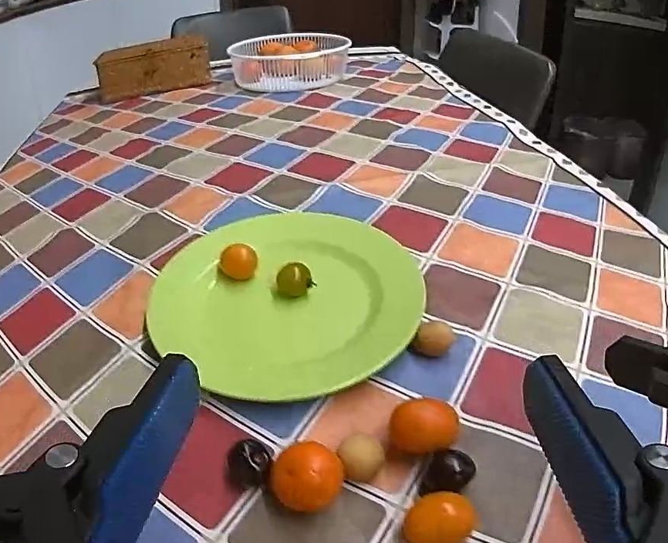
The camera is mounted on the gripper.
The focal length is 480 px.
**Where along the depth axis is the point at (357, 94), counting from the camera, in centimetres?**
84.2

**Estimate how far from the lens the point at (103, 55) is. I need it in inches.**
35.5

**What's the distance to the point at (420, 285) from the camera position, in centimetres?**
36.8

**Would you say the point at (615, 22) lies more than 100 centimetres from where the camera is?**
yes

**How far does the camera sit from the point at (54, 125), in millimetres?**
818

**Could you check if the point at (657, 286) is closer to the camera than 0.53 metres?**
yes

